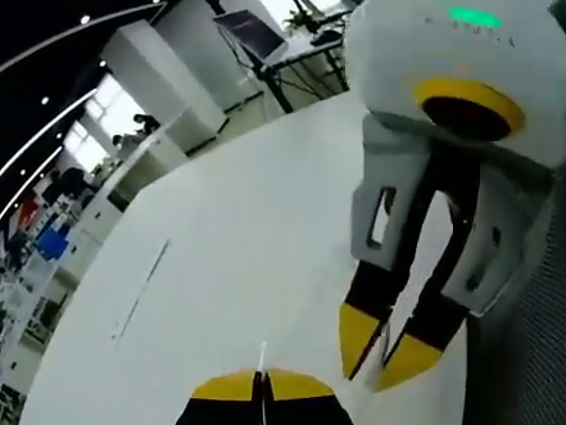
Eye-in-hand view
The surface at 185,186 or the surface at 141,149, farther from camera?
the surface at 141,149
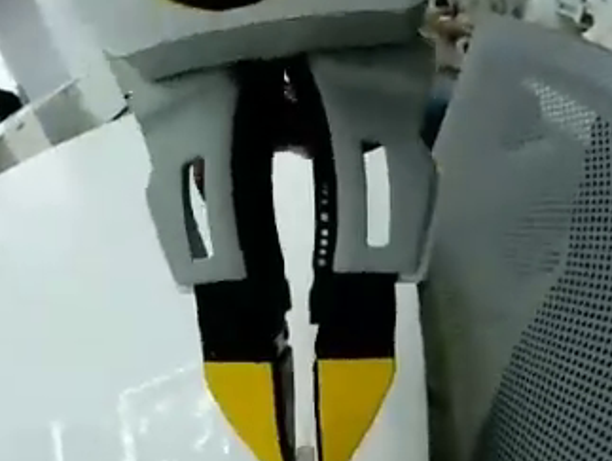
The surface at 529,133 or the surface at 525,359, farther from camera?
the surface at 529,133
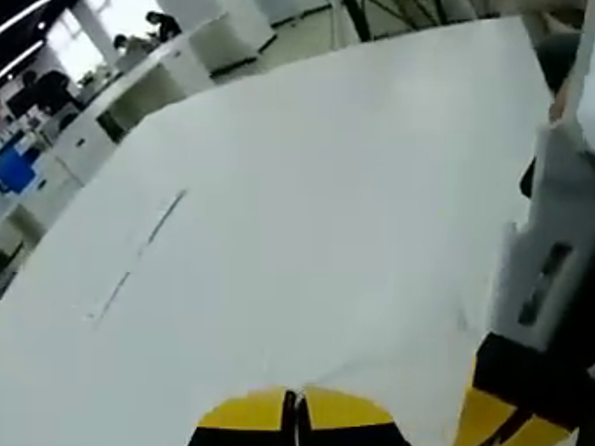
The surface at 206,260 or the surface at 355,74, farther from camera?
the surface at 355,74
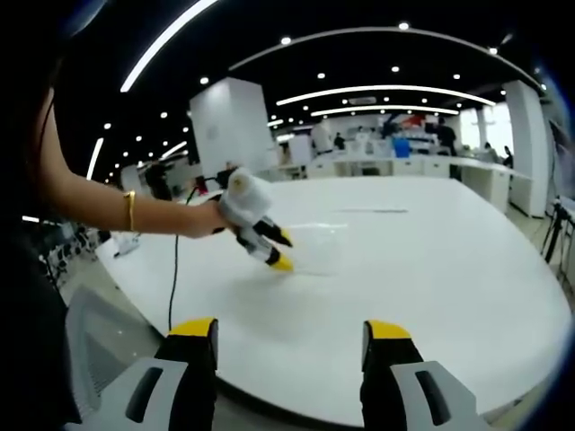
The surface at 154,331 or the surface at 390,101, farther from camera?
the surface at 390,101
